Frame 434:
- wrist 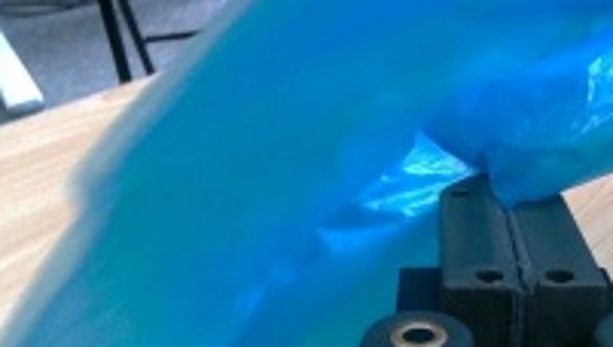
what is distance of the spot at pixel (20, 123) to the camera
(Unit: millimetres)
444

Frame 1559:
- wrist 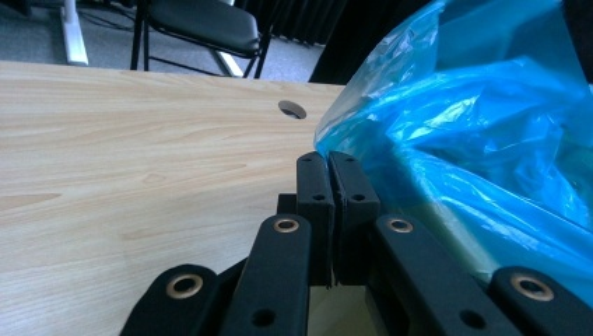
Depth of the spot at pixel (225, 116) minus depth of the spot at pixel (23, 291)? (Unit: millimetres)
218

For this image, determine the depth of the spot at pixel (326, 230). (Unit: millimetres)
79

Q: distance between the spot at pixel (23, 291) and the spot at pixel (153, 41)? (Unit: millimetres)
1760

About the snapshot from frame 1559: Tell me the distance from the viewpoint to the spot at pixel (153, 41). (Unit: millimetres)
1650

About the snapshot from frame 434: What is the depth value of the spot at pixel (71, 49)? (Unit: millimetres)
1737

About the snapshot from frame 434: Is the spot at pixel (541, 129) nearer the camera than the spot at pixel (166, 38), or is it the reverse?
spot at pixel (541, 129)

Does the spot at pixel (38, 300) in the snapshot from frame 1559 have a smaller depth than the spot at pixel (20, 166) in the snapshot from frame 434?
yes

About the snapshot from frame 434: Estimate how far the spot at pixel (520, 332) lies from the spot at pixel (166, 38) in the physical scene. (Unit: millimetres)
1608

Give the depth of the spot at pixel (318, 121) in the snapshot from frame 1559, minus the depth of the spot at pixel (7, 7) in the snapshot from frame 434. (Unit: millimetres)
-1404

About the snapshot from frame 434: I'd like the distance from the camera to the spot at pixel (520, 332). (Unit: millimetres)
77

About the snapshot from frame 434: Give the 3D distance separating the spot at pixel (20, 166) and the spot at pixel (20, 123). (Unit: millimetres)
42

